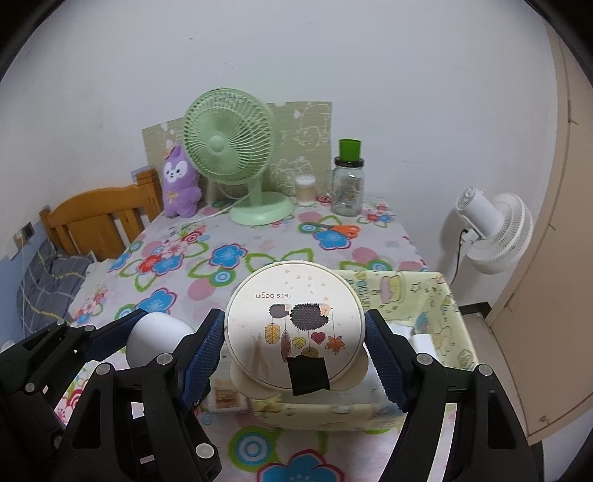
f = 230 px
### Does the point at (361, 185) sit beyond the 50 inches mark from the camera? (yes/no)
no

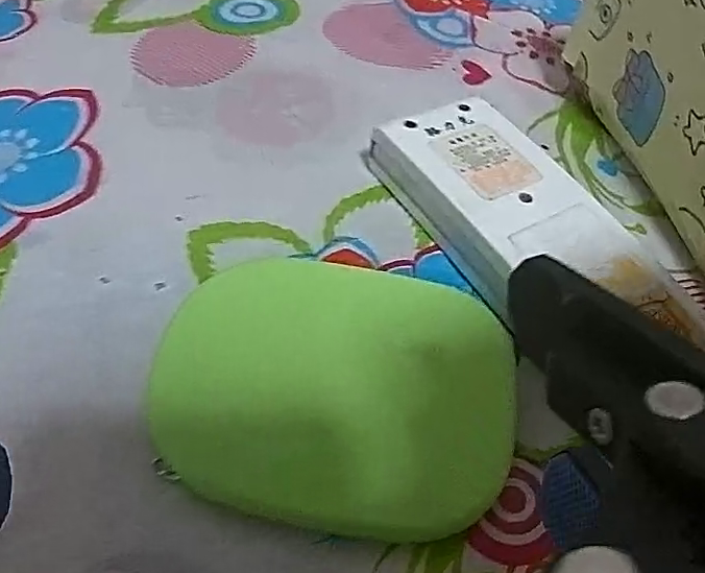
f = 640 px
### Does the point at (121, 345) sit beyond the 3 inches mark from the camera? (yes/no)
yes

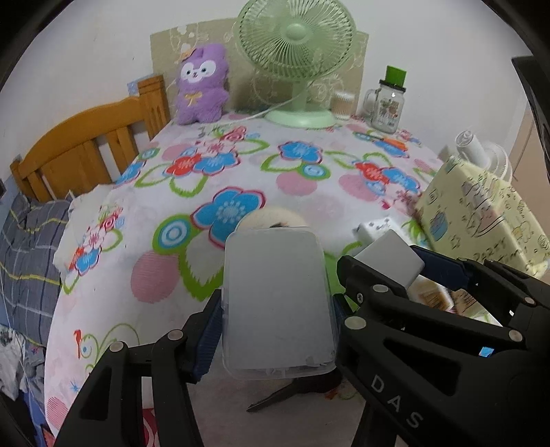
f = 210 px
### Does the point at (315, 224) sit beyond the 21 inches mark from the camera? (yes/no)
no

